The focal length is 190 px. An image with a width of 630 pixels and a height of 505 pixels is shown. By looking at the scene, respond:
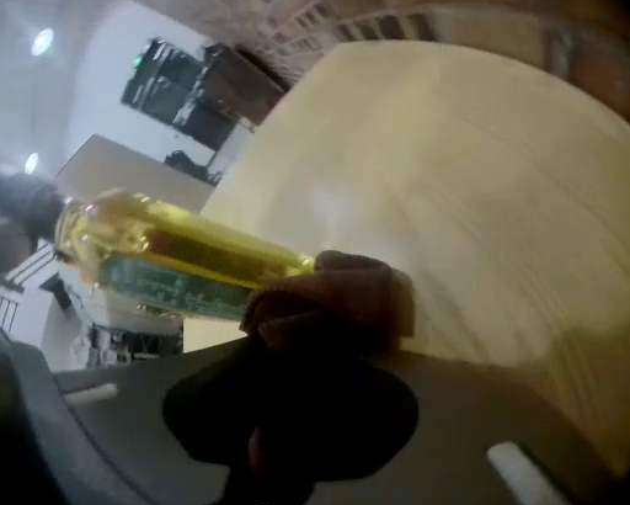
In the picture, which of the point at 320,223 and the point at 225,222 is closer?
the point at 320,223

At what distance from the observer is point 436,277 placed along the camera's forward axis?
91 mm

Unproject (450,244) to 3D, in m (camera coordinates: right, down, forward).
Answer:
(0.073, -0.004, 0.090)

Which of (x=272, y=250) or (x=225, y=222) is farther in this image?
(x=225, y=222)

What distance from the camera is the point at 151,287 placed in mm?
87

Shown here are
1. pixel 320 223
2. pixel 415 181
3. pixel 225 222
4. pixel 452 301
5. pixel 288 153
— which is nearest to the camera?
pixel 452 301

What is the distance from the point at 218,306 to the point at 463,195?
0.159m

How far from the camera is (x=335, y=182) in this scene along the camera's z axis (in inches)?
6.24

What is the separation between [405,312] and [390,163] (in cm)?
10.3

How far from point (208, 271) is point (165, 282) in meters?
0.028

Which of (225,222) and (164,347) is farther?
(164,347)

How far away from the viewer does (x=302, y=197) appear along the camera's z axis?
0.182 meters

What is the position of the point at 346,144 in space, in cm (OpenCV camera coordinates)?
(3.2, -10.2, 16.2)

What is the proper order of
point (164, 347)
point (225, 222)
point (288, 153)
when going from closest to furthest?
point (288, 153) → point (225, 222) → point (164, 347)

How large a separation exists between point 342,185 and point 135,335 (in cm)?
371.2

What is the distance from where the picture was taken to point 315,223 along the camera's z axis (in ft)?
0.526

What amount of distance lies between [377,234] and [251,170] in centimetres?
27.0

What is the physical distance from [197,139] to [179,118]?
676 mm

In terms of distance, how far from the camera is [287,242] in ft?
0.585

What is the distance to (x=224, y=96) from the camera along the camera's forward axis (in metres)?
1.145

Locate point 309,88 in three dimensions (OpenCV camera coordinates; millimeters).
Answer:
(-3, -285, 259)

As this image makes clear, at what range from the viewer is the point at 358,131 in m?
0.156

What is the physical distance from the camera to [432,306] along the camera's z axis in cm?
8.9
